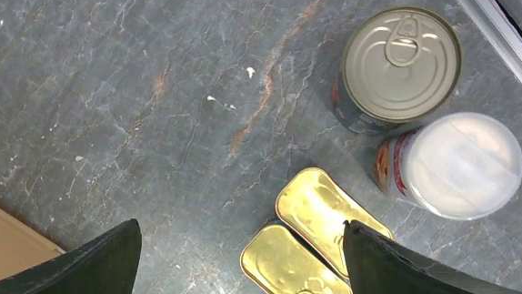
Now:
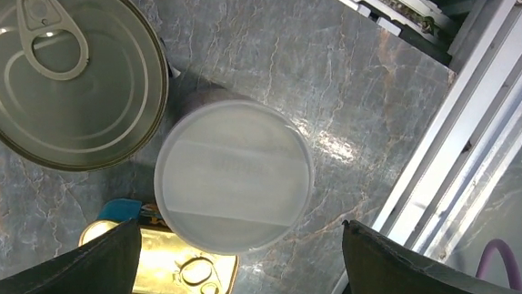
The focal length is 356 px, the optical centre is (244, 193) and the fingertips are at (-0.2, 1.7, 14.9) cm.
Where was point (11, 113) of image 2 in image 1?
[356, 69]
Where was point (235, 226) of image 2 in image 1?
[446, 191]
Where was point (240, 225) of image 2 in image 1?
[450, 193]
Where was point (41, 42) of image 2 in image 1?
[397, 42]
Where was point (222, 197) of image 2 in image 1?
[450, 169]
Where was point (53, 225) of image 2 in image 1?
[265, 165]
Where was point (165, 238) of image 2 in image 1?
[349, 206]
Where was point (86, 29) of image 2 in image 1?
[425, 46]
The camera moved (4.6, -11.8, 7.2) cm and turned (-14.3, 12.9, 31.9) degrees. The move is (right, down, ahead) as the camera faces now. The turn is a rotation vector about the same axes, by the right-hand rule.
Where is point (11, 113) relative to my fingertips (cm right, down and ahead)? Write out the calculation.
Same point in image 1: (356, 69)
Lens distortion: small
With the camera's turn undone = (356, 69) rotated by (14.3, -12.9, -31.9) degrees = (169, -59)
Disparity in y = -59 - 113 = -172 px
Pixels from centre = -59 - 193 = -252 px
Depth = (focal length * move down - pixels from centre * move ahead) / disparity = (356 * (-11.8) - (-252) * 7.2) / (-172) = (-4200.8 - (-1814.4)) / (-172) = -2386.4 / (-172) = 13.9 cm
Right of the camera = (x - centre x) * depth / focal length = (11 - 244) * 13.9 / 356 = -9.1 cm
Down from the camera = (y - centre y) * depth / focal length = (113 - 193) * 13.9 / 356 = -3.1 cm
Offset = (right, down, depth) - fingertips = (-9.1, -3.1, 13.9) - (-0.2, 1.7, 14.9) = (-8.9, -4.8, -1.0) cm
Would closing now pinch that exact spot? no
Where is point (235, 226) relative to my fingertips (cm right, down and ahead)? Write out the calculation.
Same point in image 1: (446, 191)
Lens distortion: small
With the camera's turn undone = (446, 191) rotated by (14.3, -12.9, -31.9) degrees = (310, 24)
Disparity in y = 24 - 226 = -202 px
Pixels from centre = 24 - 193 = -169 px
Depth = (focal length * move down - pixels from centre * move ahead) / disparity = (356 * (-11.8) - (-169) * 7.2) / (-202) = (-4200.8 - (-1216.8)) / (-202) = -2984 / (-202) = 14.8 cm
Right of the camera = (x - centre x) * depth / focal length = (235 - 244) * 14.8 / 356 = -0.4 cm
Down from the camera = (y - centre y) * depth / focal length = (226 - 193) * 14.8 / 356 = 1.4 cm
Offset = (right, down, depth) - fingertips = (-0.4, 1.4, 14.8) - (-0.2, 1.7, 14.9) = (-0.2, -0.3, -0.1) cm
Would closing now pinch that exact spot? yes
